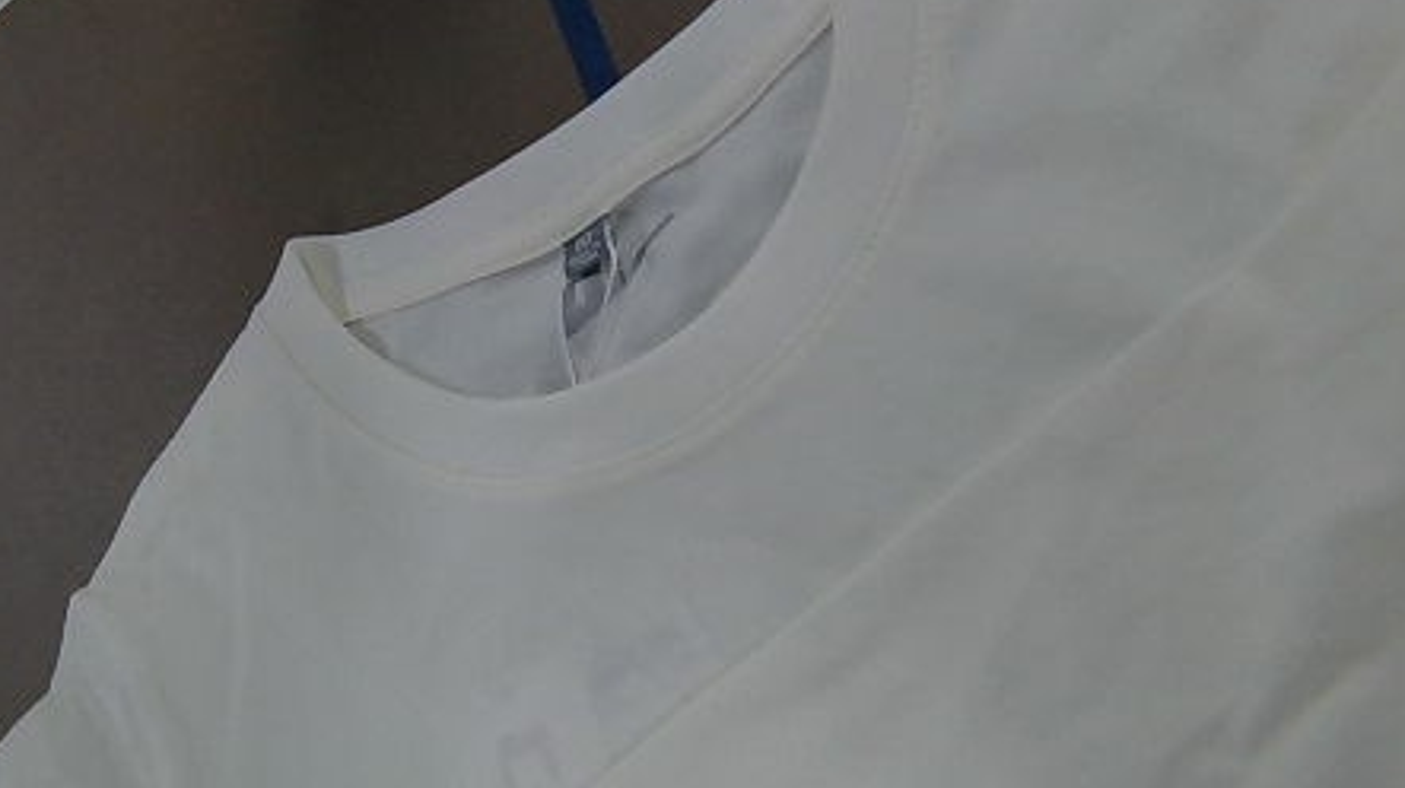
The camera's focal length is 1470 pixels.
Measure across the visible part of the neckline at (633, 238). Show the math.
Real span ≈ 17.4 cm
Opposite edges: (365, 431), (920, 32)
Span in the image = √((920 - 365)² + (431 - 32)²) = 684 px
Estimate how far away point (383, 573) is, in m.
0.40
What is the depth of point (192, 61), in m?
0.45
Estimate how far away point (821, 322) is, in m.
0.33
